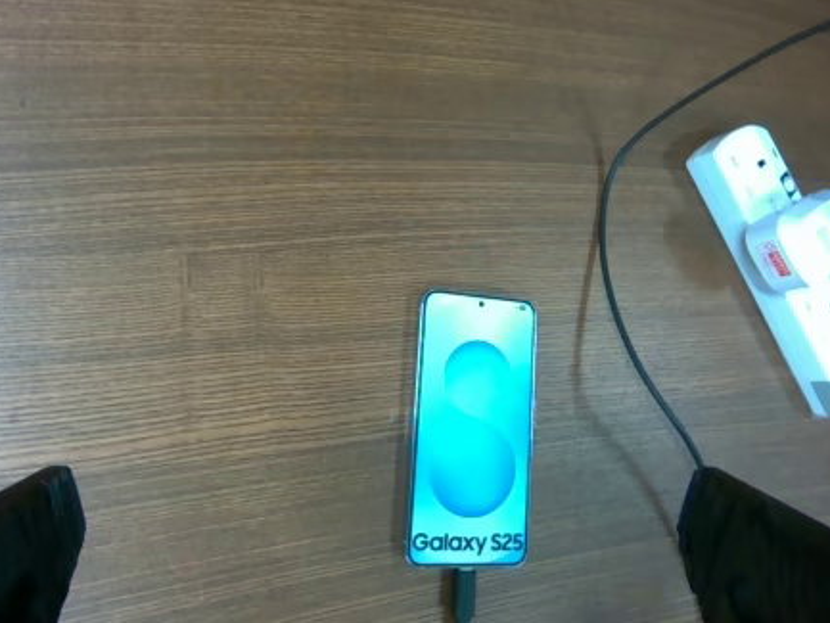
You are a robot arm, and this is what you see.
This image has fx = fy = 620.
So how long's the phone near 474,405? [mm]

144

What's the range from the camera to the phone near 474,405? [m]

0.343

